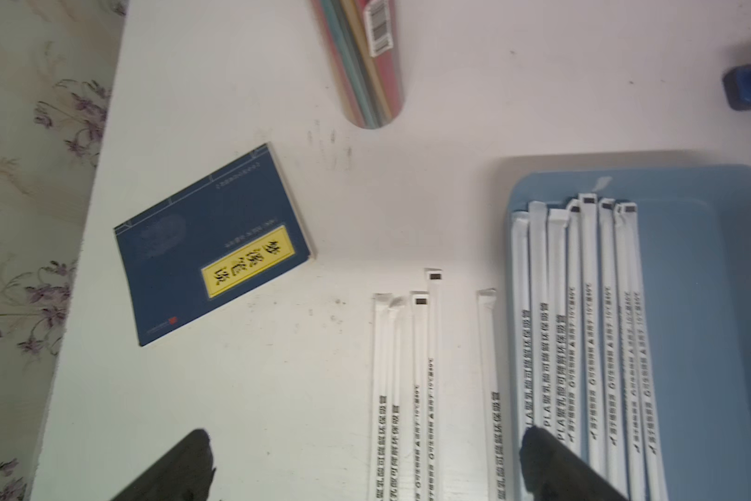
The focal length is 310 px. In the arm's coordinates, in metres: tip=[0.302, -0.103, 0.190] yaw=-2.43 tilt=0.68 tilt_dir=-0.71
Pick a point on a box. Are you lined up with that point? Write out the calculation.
Box: at (715, 354)
Where the gripper would land, going straight down: (400, 373)
Error right in the image ~ 0.242 m
Error up in the image ~ 0.014 m
Image right, in the arm's axes = (cos(yaw), sin(yaw)) = (cos(-2.43), sin(-2.43)) = (-0.757, -0.653)
Image up, in the arm's axes = (-sin(yaw), cos(yaw)) = (0.653, -0.757)
Move = error right * image right + error up * image up = 0.242 * (-0.757, -0.653) + 0.014 * (0.653, -0.757) = (-0.174, -0.169) m
Goal = tip + move = (0.302, -0.103) + (-0.174, -0.169) = (0.128, -0.272) m
Length of the move = sqrt((-0.174)**2 + (-0.169)**2) = 0.243 m
Lined up (within 0.02 m)? 0.243 >= 0.02, so no
